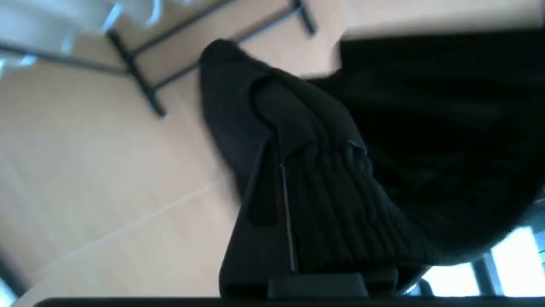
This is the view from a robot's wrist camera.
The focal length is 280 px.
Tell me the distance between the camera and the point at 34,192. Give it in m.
1.27
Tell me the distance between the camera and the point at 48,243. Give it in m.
1.30
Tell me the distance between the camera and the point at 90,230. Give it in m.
1.30
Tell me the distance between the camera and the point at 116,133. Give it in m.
1.24
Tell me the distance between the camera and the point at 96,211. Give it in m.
1.29
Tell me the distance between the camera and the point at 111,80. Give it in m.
1.21
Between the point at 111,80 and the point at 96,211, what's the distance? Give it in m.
0.60
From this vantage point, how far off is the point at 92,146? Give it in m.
1.25
